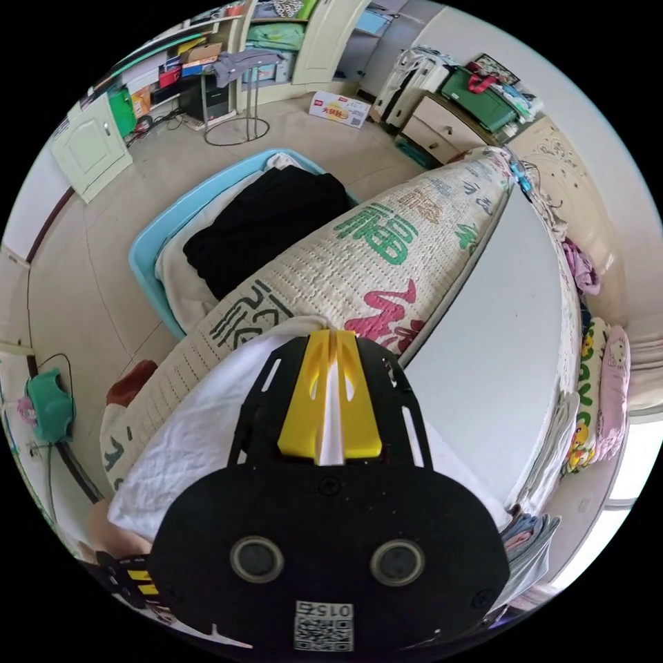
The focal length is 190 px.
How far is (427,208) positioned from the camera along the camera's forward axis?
0.918 ft

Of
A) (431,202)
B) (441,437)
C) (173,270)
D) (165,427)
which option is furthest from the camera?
(173,270)

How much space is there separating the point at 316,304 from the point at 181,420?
0.565 feet

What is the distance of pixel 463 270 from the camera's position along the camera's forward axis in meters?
0.260

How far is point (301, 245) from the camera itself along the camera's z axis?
0.223 metres

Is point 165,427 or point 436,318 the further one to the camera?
point 436,318

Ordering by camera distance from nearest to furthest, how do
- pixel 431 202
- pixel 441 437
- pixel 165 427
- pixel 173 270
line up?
pixel 165 427
pixel 441 437
pixel 431 202
pixel 173 270

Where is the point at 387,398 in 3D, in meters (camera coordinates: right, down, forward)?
(0.024, 0.026, 0.076)

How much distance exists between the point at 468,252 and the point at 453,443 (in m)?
0.314

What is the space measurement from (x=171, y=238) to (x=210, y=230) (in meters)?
0.168

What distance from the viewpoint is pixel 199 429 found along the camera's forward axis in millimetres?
140

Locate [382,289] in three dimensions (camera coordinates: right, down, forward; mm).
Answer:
(62, -52, 216)

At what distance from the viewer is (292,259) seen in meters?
0.212

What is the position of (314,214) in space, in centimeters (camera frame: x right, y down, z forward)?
(-3.7, -30.1, 43.4)

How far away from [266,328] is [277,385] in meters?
0.110

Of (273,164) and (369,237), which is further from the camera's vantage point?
(273,164)

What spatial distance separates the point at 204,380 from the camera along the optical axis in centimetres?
14.9

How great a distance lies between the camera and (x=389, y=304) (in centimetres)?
21.5

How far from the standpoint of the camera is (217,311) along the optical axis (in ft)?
0.631

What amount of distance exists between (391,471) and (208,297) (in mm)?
479

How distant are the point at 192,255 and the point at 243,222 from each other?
0.485 feet

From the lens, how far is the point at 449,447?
0.191 metres

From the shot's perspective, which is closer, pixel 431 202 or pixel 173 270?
pixel 431 202
